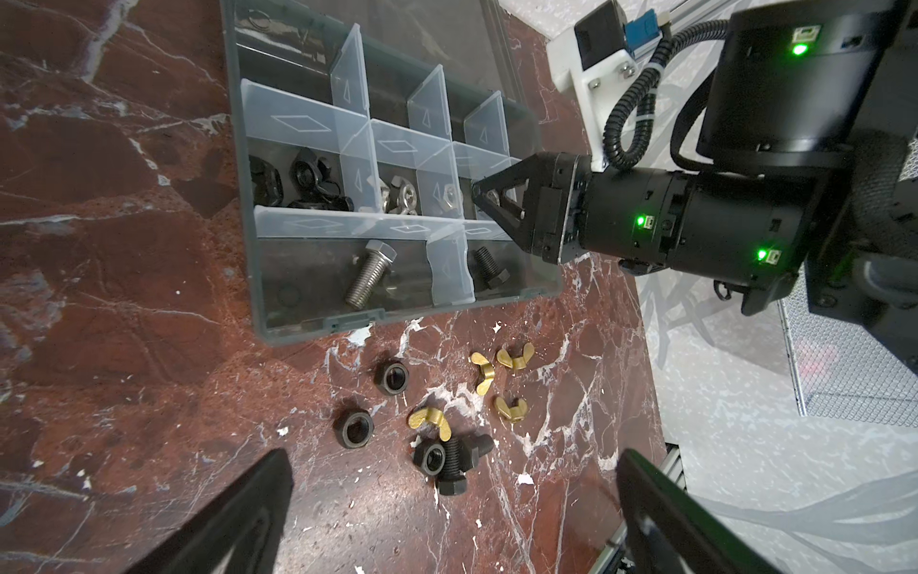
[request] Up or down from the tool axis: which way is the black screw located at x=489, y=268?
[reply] down
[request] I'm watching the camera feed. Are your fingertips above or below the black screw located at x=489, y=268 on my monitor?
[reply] below
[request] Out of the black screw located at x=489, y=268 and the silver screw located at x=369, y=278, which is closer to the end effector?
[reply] the silver screw
